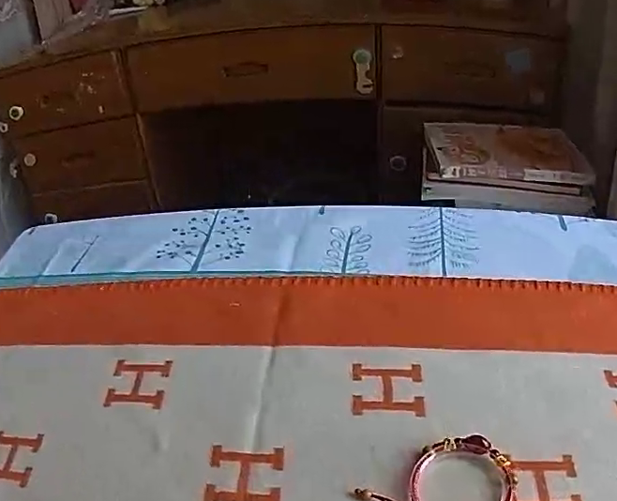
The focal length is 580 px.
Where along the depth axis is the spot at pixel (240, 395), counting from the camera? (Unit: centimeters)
Approx. 37.2 cm.
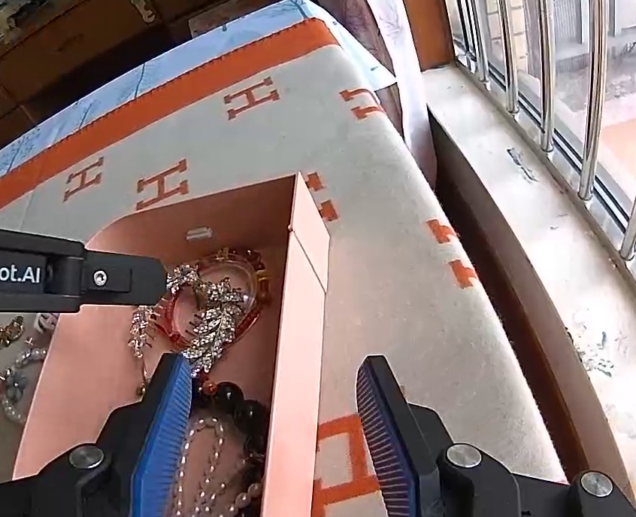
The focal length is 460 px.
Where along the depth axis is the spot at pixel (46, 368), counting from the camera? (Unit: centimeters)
Approx. 19.5 cm.
